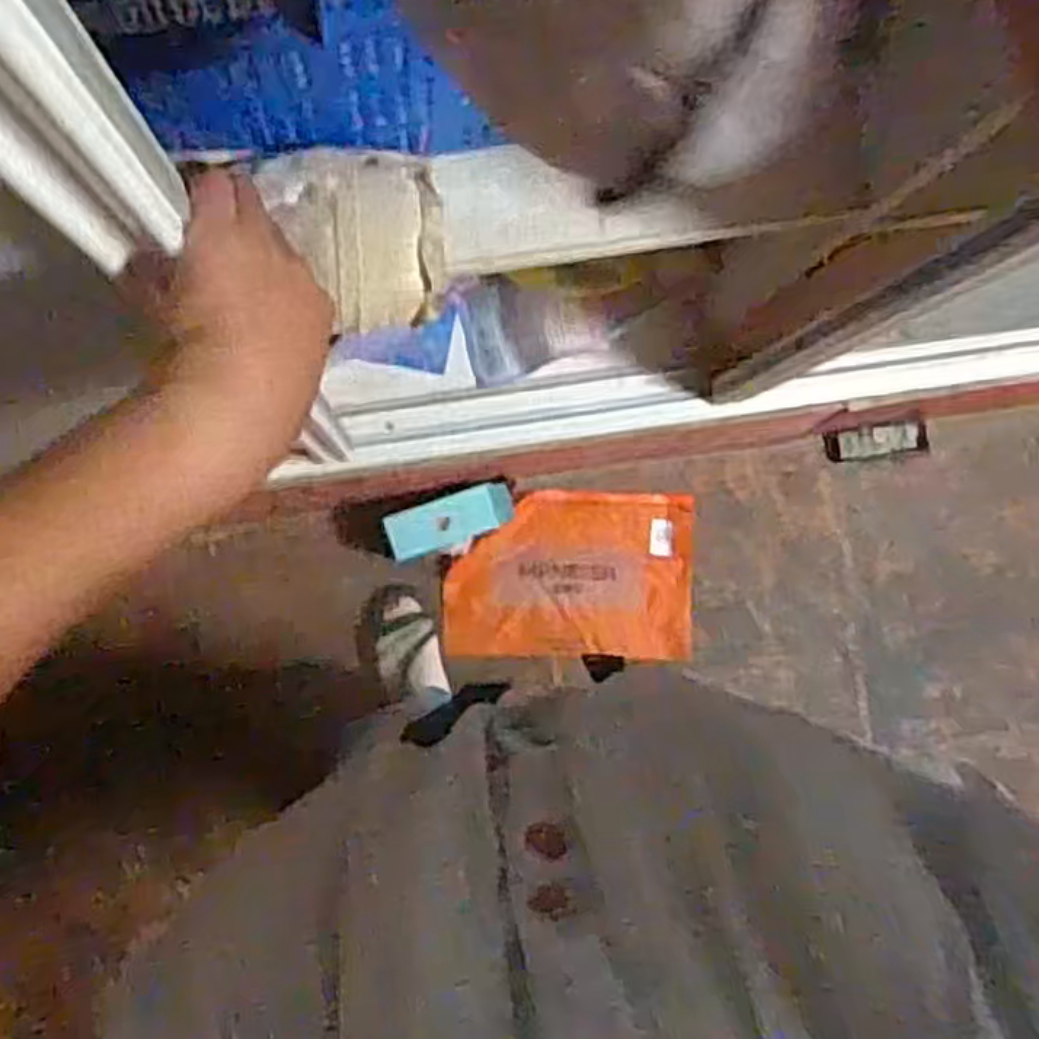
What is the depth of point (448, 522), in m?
1.264
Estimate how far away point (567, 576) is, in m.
1.327
